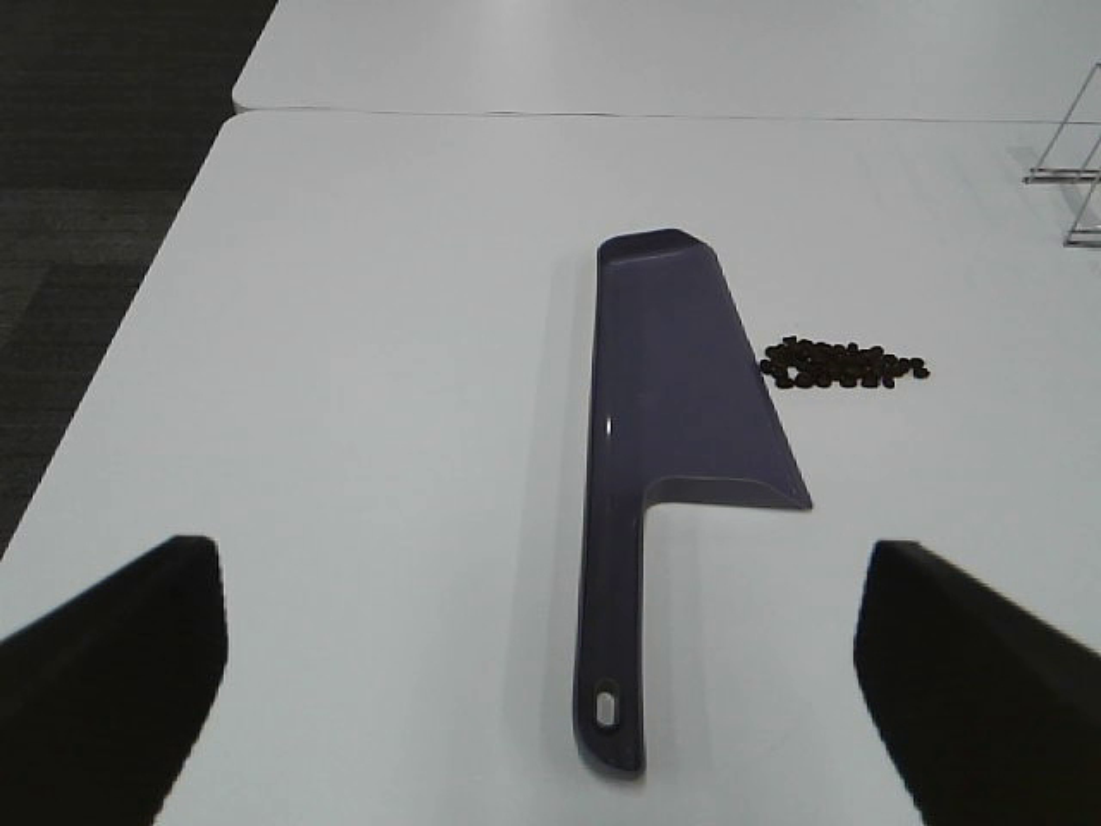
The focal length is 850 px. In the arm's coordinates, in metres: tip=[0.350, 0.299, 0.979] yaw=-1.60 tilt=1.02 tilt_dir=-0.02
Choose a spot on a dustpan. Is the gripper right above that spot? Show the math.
Dustpan: at (664, 403)
Spot straight below the gripper: below the image
Error right in the image ≈ 0.068 m
Error up in the image ≈ 0.229 m
Image right, in the arm's axes = (cos(yaw), sin(yaw)) = (cos(-1.60), sin(-1.60)) = (-0.029, -1.000)
Image up, in the arm's axes = (-sin(yaw), cos(yaw)) = (1.000, -0.029)
Move = error right × image right + error up × image up = 0.068 × (-0.029, -1.000) + 0.229 × (1.000, -0.029) = (0.227, -0.075) m
Goal = tip + move = (0.350, 0.299) + (0.227, -0.075) = (0.577, 0.224) m
Distance to move = √(0.227² + (-0.075)²) = 0.239 m
Lined up (within 0.02 m)? 0.239 ≥ 0.02, so no
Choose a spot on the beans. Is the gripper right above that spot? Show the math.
Beans: at (843, 363)
Spot straight below the gripper: below the image
Error right in the image ≈ 0.178 m
Error up in the image ≈ 0.265 m
Image right, in the arm's axes = (cos(yaw), sin(yaw)) = (cos(-1.60), sin(-1.60)) = (-0.029, -1.000)
Image up, in the arm's axes = (-sin(yaw), cos(yaw)) = (1.000, -0.029)
Move = error right × image right + error up × image up = 0.178 × (-0.029, -1.000) + 0.265 × (1.000, -0.029) = (0.260, -0.186) m
Goal = tip + move = (0.350, 0.299) + (0.260, -0.186) = (0.610, 0.113) m
Distance to move = √(0.260² + (-0.186)²) = 0.320 m
Lined up (within 0.02 m)? 0.320 ≥ 0.02, so no
